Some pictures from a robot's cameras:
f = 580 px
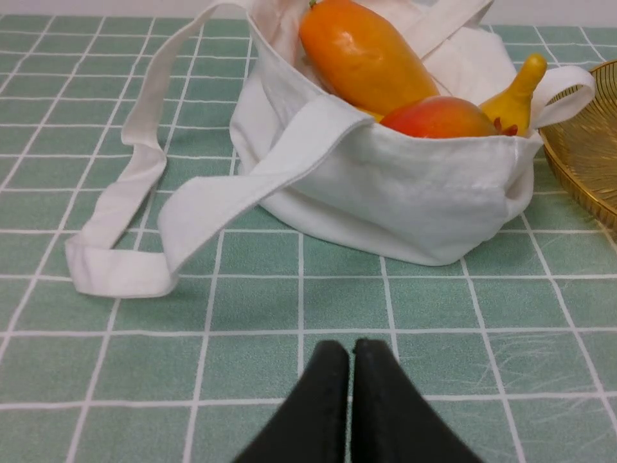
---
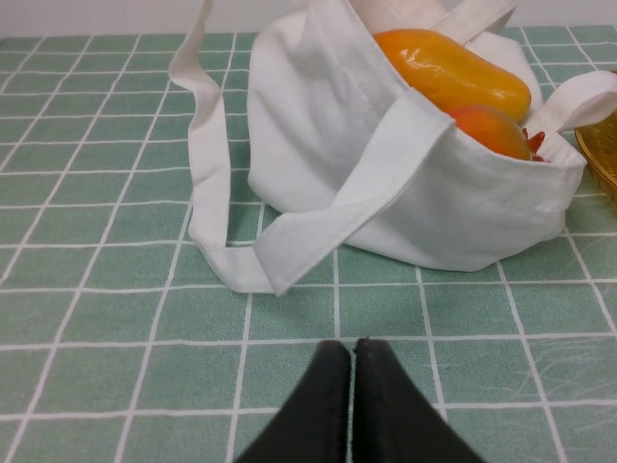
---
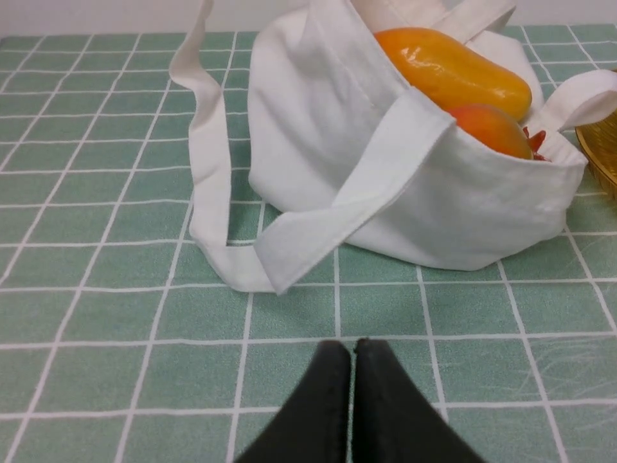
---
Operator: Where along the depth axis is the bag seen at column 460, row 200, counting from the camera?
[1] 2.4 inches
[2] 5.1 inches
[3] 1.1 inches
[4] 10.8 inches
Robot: 4
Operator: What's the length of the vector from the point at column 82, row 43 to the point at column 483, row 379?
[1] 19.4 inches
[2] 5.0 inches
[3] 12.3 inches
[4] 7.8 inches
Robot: 1
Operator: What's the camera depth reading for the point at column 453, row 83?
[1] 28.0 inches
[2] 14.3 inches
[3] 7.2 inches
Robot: 2
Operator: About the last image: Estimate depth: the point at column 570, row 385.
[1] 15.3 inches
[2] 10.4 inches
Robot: 2
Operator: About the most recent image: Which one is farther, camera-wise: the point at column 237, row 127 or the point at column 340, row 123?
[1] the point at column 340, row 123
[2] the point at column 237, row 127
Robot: 2
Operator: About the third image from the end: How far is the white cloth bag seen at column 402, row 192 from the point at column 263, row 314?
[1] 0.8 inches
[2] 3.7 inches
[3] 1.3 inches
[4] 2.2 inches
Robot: 2
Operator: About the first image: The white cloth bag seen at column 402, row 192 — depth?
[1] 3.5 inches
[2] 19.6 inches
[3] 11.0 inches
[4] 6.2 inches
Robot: 3
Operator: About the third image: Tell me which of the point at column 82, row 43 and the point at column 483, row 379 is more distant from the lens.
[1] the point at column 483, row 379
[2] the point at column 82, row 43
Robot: 2
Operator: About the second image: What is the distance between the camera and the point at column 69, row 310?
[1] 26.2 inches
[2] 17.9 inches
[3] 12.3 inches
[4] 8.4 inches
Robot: 3
